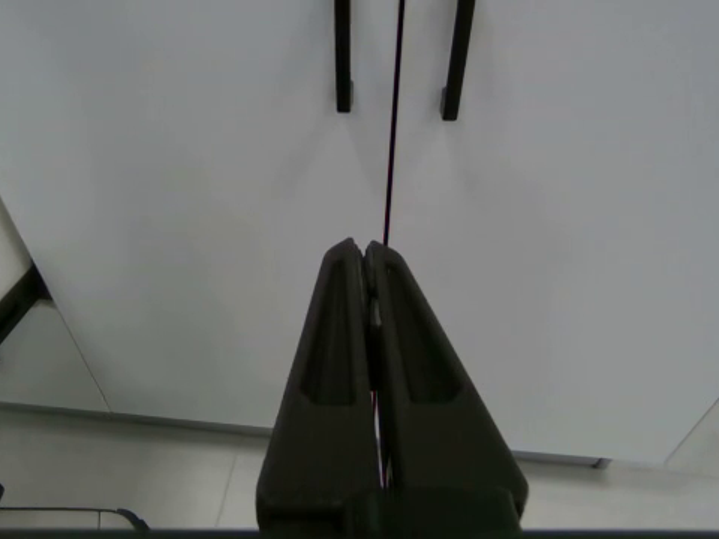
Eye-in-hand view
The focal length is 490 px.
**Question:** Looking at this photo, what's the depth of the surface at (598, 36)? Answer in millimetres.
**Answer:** That's 358mm.

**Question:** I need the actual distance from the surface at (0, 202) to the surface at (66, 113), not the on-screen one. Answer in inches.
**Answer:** Estimated: 6.7in.

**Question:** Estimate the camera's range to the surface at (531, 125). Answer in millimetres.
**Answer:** Maybe 402mm.

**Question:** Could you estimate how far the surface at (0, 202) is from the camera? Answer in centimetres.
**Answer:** It's 49.2cm away.

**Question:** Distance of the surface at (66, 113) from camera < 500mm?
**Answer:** Yes.

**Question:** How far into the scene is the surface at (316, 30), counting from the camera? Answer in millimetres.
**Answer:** 359mm, roughly.

